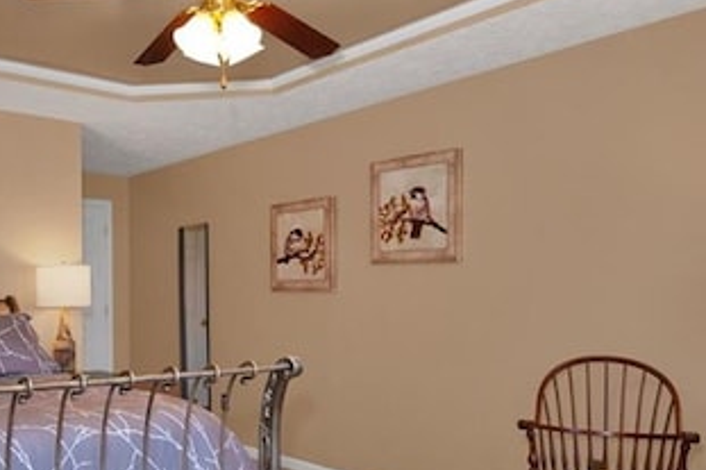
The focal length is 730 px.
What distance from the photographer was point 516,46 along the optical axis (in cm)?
383

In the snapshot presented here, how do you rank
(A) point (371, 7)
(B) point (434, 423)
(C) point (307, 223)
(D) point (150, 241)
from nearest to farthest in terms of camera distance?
1. (A) point (371, 7)
2. (B) point (434, 423)
3. (C) point (307, 223)
4. (D) point (150, 241)

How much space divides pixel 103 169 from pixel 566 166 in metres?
4.01

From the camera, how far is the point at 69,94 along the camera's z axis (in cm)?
427

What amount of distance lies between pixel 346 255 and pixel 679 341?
1.99 metres

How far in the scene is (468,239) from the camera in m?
4.16

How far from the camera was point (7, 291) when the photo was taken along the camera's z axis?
4.37 m

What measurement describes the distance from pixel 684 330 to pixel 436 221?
1372 millimetres

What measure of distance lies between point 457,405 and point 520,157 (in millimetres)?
1350

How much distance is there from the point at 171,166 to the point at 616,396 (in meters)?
3.98

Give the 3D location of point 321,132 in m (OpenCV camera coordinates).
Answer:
(-0.23, -0.66, 4.96)

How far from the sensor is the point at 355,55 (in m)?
4.03

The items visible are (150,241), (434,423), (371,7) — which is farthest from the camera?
(150,241)

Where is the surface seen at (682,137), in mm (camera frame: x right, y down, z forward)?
(1364, -393, 3496)

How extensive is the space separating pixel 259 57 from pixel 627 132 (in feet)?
6.13

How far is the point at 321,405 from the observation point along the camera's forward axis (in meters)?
4.83

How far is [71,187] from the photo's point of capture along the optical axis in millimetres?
4765

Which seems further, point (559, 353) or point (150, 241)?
point (150, 241)

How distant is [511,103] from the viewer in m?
4.04

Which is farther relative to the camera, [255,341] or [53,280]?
[255,341]

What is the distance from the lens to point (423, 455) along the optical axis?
424 cm

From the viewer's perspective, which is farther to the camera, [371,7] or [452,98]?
[452,98]

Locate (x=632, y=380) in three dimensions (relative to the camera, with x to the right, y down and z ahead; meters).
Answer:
(1.23, 0.67, 3.53)
